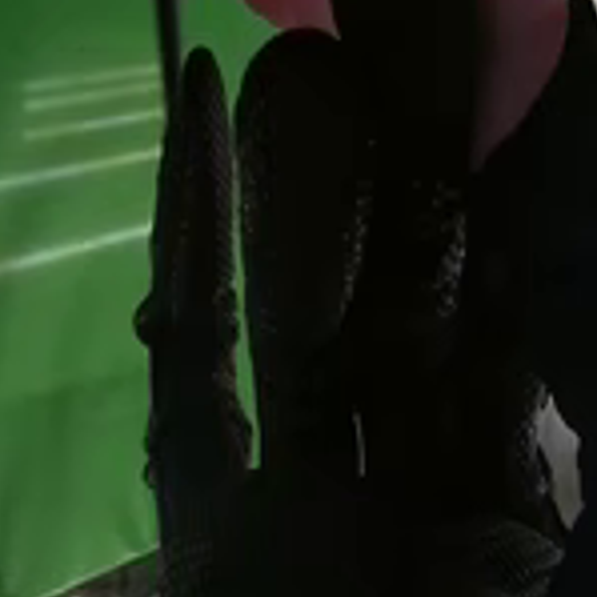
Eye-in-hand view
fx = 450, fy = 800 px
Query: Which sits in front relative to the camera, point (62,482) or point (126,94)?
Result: point (126,94)
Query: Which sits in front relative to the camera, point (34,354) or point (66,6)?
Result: point (66,6)
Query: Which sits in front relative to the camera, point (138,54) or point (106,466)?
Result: point (138,54)
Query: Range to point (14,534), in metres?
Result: 1.30
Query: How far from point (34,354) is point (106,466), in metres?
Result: 0.26
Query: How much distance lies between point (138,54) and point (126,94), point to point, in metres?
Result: 0.06
